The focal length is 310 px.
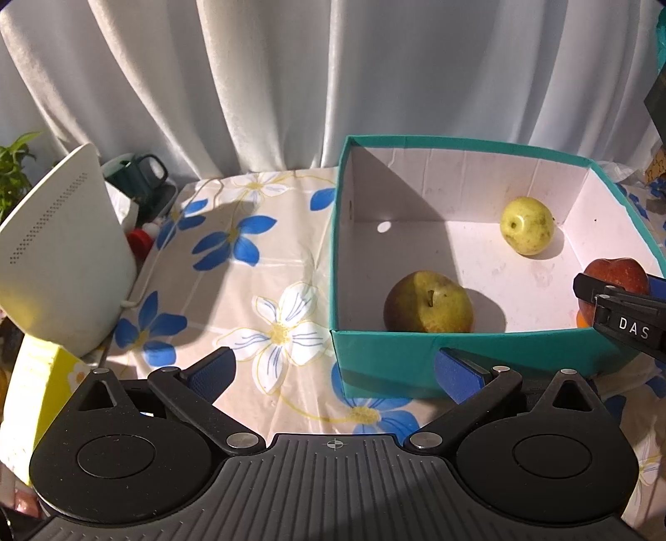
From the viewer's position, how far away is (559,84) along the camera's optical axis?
315 millimetres

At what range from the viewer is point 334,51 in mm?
288

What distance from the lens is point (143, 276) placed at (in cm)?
33.5

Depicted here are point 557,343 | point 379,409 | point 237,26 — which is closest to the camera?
point 557,343

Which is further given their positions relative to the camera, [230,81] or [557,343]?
[230,81]

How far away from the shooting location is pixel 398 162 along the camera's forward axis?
0.948ft

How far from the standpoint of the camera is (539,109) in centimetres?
36.3

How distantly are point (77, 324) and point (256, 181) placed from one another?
309mm

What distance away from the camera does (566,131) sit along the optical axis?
1.222 ft

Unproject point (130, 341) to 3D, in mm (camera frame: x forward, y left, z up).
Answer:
(275, 216, -71)

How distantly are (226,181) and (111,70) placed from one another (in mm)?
263

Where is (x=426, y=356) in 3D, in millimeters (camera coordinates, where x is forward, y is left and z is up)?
(156, -49, -43)

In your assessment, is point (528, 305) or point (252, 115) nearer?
point (528, 305)

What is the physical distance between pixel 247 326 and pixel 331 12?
345 mm

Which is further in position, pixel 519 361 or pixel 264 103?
pixel 264 103

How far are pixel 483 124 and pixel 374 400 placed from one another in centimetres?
41.9

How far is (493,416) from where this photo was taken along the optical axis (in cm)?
6.9

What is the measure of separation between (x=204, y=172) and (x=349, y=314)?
0.332 m

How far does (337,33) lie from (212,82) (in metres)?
0.179

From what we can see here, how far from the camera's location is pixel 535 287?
27.5cm

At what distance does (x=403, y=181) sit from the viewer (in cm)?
30.6

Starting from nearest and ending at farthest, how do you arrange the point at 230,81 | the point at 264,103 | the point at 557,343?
the point at 557,343 → the point at 230,81 → the point at 264,103

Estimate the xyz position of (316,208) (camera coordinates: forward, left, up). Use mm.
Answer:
(377, 21, 81)
